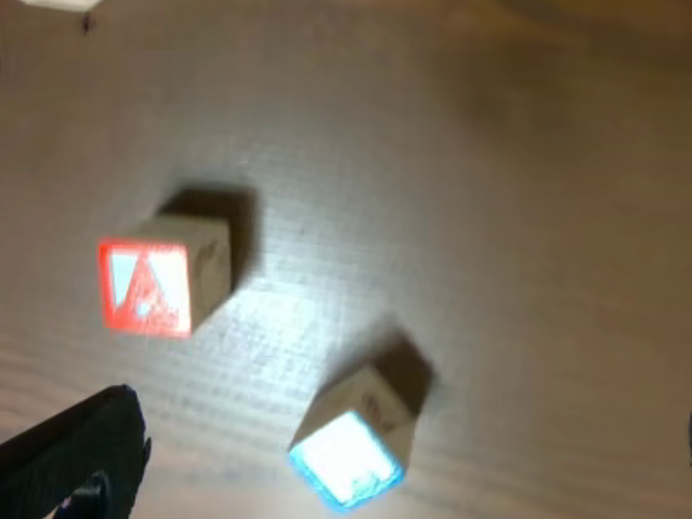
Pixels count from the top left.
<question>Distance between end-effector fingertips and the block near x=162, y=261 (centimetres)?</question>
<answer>10.8</answer>
